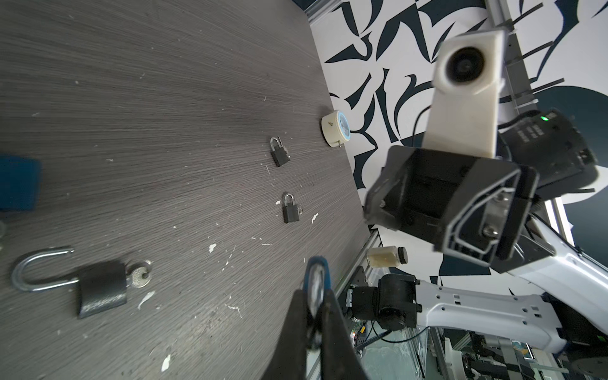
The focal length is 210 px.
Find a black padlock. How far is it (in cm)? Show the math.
Pixel: (281, 157)
Edge pixels: (271, 138), (284, 163)
Apparent span = sqrt((284 - 271)**2 + (163 - 138)**2) = 28 px
Physical span ~ 5.3 cm
Distance = focal length * physical span / apparent span = 210 * 5.3 / 28 = 39.8 cm
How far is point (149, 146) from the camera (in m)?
0.231
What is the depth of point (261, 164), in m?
0.366
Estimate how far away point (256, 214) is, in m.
0.333
